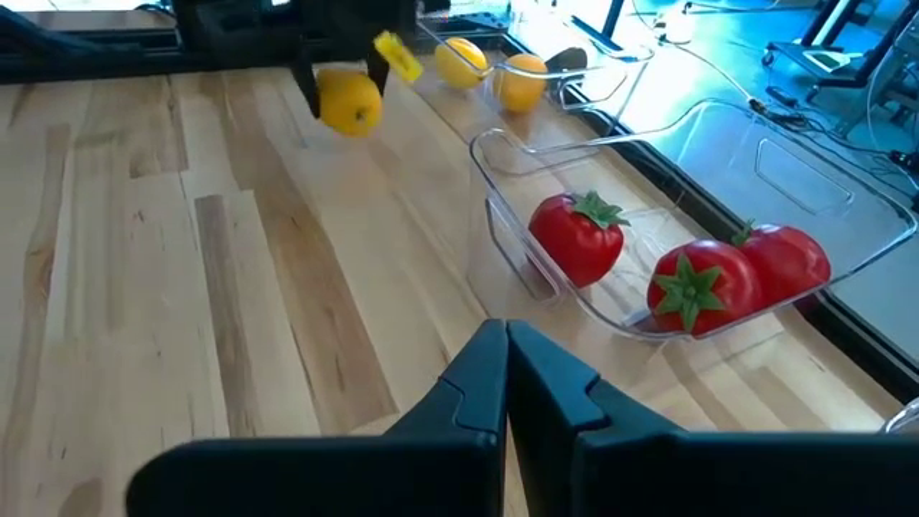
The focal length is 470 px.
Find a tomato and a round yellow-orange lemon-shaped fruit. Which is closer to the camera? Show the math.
Tomato: pixel (576, 223), depth: about 31.3 cm
Round yellow-orange lemon-shaped fruit: pixel (461, 76), depth: about 53.9 cm
Compare the depths: 31.3 < 53.9
Answer: tomato
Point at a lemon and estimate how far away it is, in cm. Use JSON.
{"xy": [514, 88], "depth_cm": 50.7}
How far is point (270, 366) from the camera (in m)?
0.280
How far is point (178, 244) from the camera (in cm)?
33.6
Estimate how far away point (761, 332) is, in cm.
34.9
